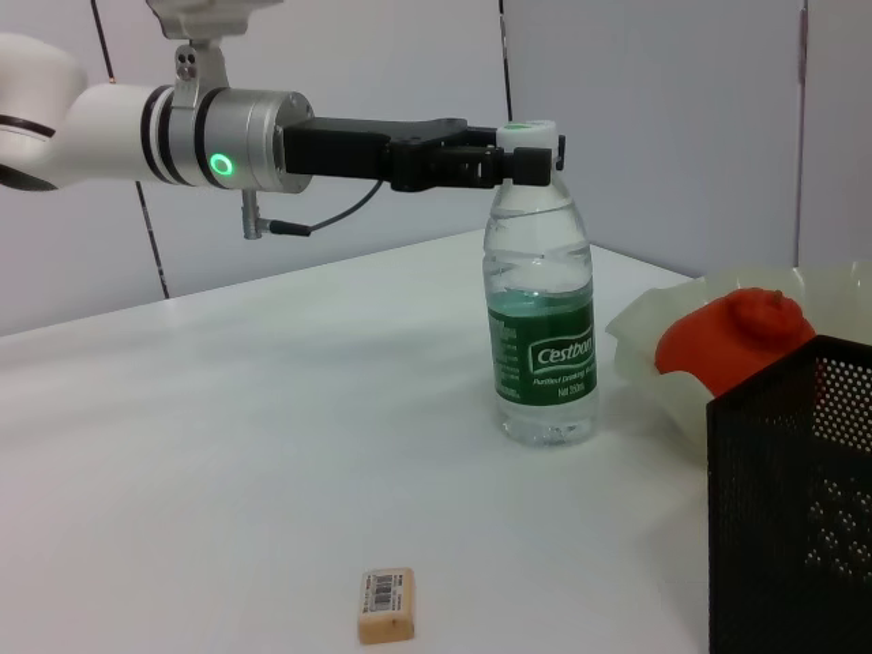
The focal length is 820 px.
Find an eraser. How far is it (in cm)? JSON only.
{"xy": [384, 602], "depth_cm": 34.4}
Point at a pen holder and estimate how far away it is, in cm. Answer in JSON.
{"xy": [790, 504], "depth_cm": 25.5}
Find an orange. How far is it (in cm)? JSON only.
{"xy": [736, 333], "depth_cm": 44.6}
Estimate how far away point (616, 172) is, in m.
0.787
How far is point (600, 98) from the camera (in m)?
0.782
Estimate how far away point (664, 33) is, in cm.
68.1
